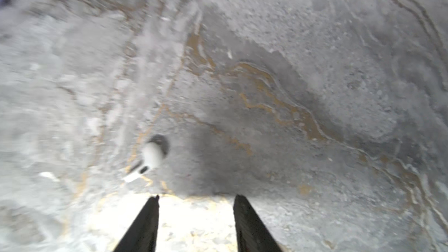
Along where the gripper points, the separation between its tips and the earbud is 0.045 m.
To be in line with the earbud, the fingertips should slide 0.032 m to the left.
